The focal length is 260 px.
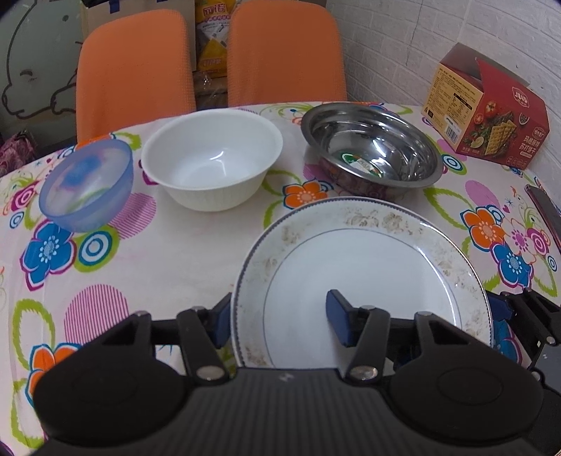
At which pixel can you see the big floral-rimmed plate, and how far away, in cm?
(361,267), 17.1 cm

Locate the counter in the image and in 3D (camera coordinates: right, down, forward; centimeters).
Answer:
(168, 253), at (-8.9, 1.5, 17.9)

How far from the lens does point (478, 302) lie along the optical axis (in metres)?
0.141

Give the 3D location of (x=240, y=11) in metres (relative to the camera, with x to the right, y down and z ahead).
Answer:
(-0.134, -0.610, 0.516)

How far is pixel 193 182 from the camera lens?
0.736ft

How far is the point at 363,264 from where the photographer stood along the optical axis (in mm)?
172

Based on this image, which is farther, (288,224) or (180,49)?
(180,49)

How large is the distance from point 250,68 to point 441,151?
56.2 cm

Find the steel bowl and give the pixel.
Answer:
(372, 147)

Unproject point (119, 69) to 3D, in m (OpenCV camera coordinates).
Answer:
(-0.448, -0.433, 0.477)

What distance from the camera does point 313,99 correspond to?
2.417 ft

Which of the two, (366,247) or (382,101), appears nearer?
(366,247)

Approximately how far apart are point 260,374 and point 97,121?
31.15 inches

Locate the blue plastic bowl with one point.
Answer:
(88,186)

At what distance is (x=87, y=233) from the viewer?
0.587 feet

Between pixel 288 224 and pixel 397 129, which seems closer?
pixel 288 224

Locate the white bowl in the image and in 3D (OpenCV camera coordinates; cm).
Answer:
(210,158), at (-7.5, -7.2, 23.5)

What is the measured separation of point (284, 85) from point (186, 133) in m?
0.590

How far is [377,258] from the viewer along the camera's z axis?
17.4 centimetres

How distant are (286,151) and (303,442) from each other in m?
0.260

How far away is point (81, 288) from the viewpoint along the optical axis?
0.149 meters

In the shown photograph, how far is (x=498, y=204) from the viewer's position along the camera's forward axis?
0.860 feet
